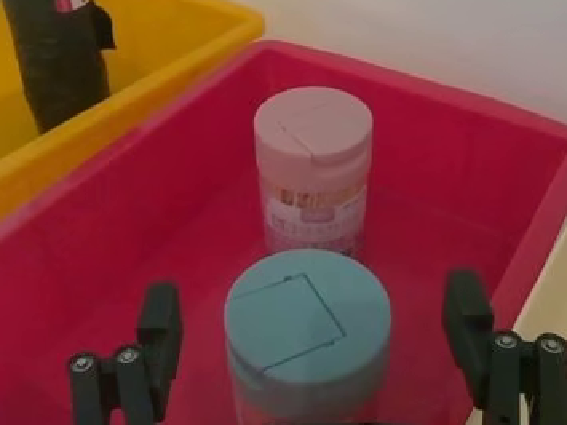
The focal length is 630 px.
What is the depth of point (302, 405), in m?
0.17
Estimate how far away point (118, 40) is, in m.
0.43
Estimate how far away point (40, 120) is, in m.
0.36
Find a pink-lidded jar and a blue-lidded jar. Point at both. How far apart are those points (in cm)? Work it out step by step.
Pink-lidded jar: at (315, 170), depth ≈ 24.3 cm
Blue-lidded jar: at (307, 329), depth ≈ 17.5 cm
Gap across the image ≈ 4.4 cm
Depth gap = 24.3 - 17.5 = 6.8 cm
Distance = sqrt(gap across the image^2 + depth gap^2) = sqrt(4.4^2 + 6.8^2) = 8.1 cm
